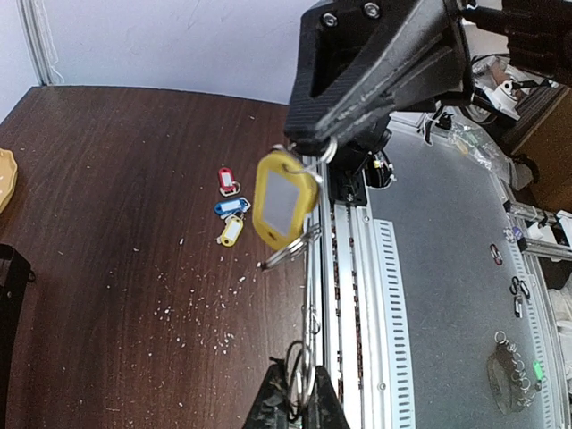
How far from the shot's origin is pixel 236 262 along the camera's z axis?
41.6 cm

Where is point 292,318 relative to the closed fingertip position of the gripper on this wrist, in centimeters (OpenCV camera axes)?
(-0.3, 7.6, 29.9)

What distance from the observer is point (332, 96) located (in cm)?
8.9

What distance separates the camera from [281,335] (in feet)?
1.234

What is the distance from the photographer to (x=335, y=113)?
0.087m

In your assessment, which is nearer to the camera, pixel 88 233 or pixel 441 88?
pixel 441 88

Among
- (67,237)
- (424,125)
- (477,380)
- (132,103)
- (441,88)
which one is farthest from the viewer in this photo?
(424,125)

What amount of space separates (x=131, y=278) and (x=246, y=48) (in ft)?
1.652

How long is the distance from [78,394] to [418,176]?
71.2 cm

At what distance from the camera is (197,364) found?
13.00 inches

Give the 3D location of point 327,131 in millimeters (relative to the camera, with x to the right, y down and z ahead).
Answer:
(10, -28, 89)

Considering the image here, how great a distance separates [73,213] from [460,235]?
706 millimetres

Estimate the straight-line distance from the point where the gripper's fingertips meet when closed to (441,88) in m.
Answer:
0.124

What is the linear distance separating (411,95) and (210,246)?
36.8cm

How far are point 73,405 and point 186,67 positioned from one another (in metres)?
0.672

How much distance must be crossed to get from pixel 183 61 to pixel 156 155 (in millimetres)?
265

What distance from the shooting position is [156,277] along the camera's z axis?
0.375 metres

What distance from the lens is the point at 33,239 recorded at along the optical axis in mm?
343

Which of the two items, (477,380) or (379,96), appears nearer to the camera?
(379,96)

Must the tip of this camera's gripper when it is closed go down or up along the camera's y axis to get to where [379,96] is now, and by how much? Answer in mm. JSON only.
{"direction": "up", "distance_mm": 95}

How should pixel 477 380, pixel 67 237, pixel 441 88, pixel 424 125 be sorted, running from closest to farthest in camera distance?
1. pixel 441 88
2. pixel 67 237
3. pixel 477 380
4. pixel 424 125

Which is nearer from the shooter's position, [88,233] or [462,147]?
[88,233]

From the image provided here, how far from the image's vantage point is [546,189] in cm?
194.6

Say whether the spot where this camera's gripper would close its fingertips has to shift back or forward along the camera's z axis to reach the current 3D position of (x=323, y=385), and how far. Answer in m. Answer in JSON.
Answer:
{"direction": "back", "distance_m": 0.018}

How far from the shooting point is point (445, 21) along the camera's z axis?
3.46 inches

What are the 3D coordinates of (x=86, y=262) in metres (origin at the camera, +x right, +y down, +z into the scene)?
(-0.296, 0.055, 0.355)

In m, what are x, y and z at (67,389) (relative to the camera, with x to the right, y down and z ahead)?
(-0.284, 0.207, 0.262)
